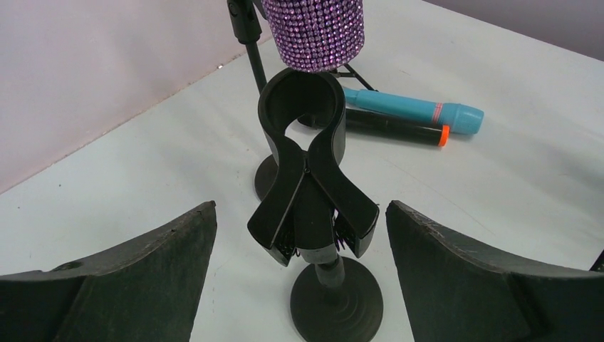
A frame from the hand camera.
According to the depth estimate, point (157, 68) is 622 millimeters from the camera.
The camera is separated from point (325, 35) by 113 millimeters.
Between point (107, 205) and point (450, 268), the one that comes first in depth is point (450, 268).
